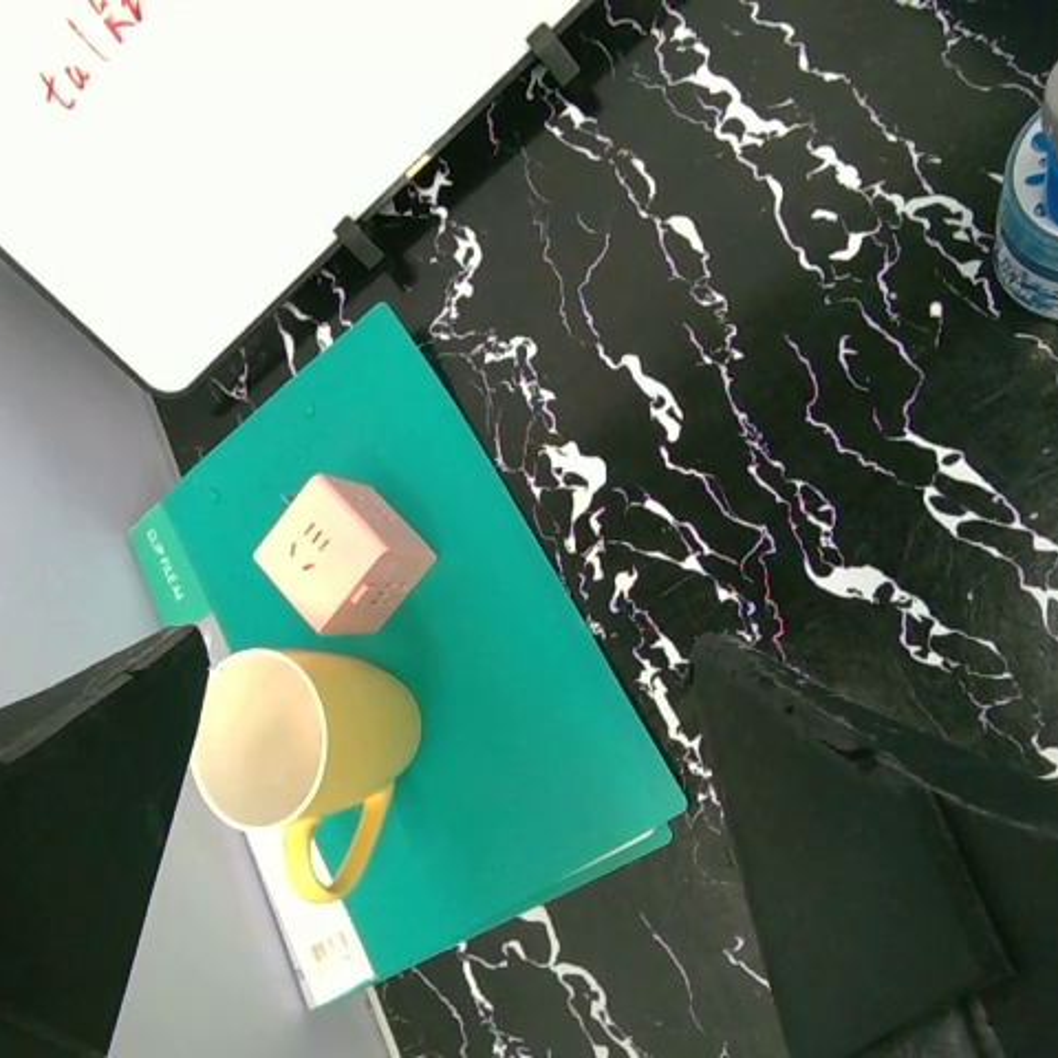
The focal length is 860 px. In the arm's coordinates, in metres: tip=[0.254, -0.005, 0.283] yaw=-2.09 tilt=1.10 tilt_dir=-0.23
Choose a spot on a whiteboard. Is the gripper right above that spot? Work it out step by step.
Whiteboard: at (164, 155)
Going straight down, the gripper lands at: (756, 668)
Error right in the image ≈ -0.293 m
Error up in the image ≈ 0.285 m
Image right, in the arm's axes = (cos(yaw), sin(yaw)) = (cos(-2.09), sin(-2.09)) = (-0.496, -0.868)
Image up, in the arm's axes = (-sin(yaw), cos(yaw)) = (0.868, -0.496)
Move = error right × image right + error up × image up = -0.293 × (-0.496, -0.868) + 0.285 × (0.868, -0.496) = (0.393, 0.113) m
Target = tip + move = (0.254, -0.005) + (0.393, 0.113) = (0.647, 0.108) m
Length of the move = √(0.393² + 0.113²) = 0.409 m
Lined up (within 0.02 m)? 0.409 ≥ 0.02, so no
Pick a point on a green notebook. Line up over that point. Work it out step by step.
Green notebook: at (536, 787)
Going straight down, the gripper lands at: (756, 668)
Error right in the image ≈ -0.108 m
Error up in the image ≈ -0.059 m
Image right, in the arm's axes = (cos(yaw), sin(yaw)) = (cos(-2.09), sin(-2.09)) = (-0.496, -0.868)
Image up, in the arm's axes = (-sin(yaw), cos(yaw)) = (0.868, -0.496)
Move = error right × image right + error up × image up = -0.108 × (-0.496, -0.868) + (-0.059) × (0.868, -0.496) = (0.002, 0.123) m
Target = tip + move = (0.254, -0.005) + (0.002, 0.123) = (0.256, 0.118) m
Length of the move = √(0.002² + 0.123²) = 0.123 m
Lined up already (within 0.02 m)? 0.123 ≥ 0.02, so no
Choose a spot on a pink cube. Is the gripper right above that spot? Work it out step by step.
Pink cube: at (340, 552)
Going straight down, the gripper lands at: (756, 668)
Error right in the image ≈ -0.187 m
Error up in the image ≈ 0.055 m
Image right, in the arm's axes = (cos(yaw), sin(yaw)) = (cos(-2.09), sin(-2.09)) = (-0.496, -0.868)
Image up, in the arm's axes = (-sin(yaw), cos(yaw)) = (0.868, -0.496)
Move = error right × image right + error up × image up = -0.187 × (-0.496, -0.868) + 0.055 × (0.868, -0.496) = (0.140, 0.135) m
Target = tip + move = (0.254, -0.005) + (0.140, 0.135) = (0.394, 0.130) m
Length of the move = √(0.140² + 0.135²) = 0.194 m
Lined up (within 0.02 m)? 0.194 ≥ 0.02, so no
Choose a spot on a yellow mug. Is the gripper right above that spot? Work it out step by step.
Yellow mug: at (263, 765)
Going straight down, the gripper lands at: (756, 668)
Error right in the image ≈ -0.208 m
Error up in the image ≈ -0.047 m
Image right, in the arm's axes = (cos(yaw), sin(yaw)) = (cos(-2.09), sin(-2.09)) = (-0.496, -0.868)
Image up, in the arm's axes = (-sin(yaw), cos(yaw)) = (0.868, -0.496)
Move = error right × image right + error up × image up = -0.208 × (-0.496, -0.868) + (-0.047) × (0.868, -0.496) = (0.062, 0.204) m
Target = tip + move = (0.254, -0.005) + (0.062, 0.204) = (0.316, 0.199) m
Length of the move = √(0.062² + 0.204²) = 0.213 m
Lined up (within 0.02 m)? 0.213 ≥ 0.02, so no
